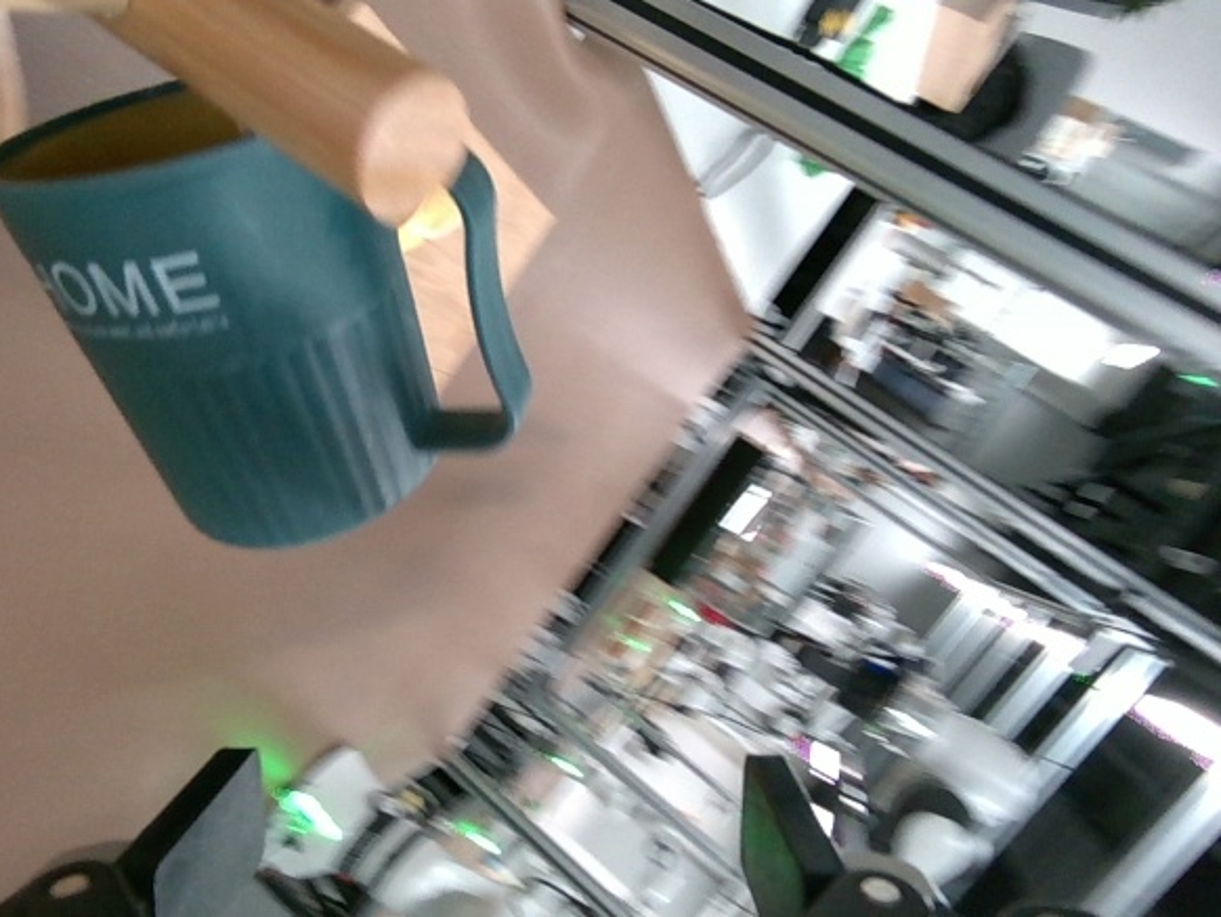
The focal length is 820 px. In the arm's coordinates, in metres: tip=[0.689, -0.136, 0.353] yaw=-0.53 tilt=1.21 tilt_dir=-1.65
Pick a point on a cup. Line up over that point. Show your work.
Cup: pixel (259, 317)
Spot straight below the gripper: left of the image
Offset right in the image ≈ 0.037 m
Offset up in the image ≈ 0.040 m
Image right, in the arm's axes = (cos(yaw), sin(yaw)) = (cos(-0.53), sin(-0.53)) = (0.863, -0.506)
Image up, in the arm's axes = (-sin(yaw), cos(yaw)) = (0.506, 0.863)
Move = offset right * image right + offset up * image up = 0.037 * (0.863, -0.506) + 0.040 * (0.506, 0.863) = (0.052, 0.016) m
New position = tip + move = (0.689, -0.136) + (0.052, 0.016) = (0.741, -0.120) m
Distance to move = sqrt(0.052^2 + 0.016^2) = 0.054 m
Lined up before moving (within 0.02 m)? 0.054 >= 0.02, so no
